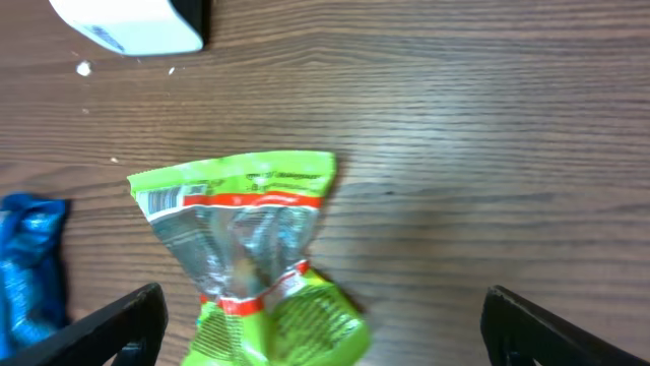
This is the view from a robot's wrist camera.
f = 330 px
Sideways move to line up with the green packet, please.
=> 0.065 m to the left.
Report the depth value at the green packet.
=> 0.234 m.
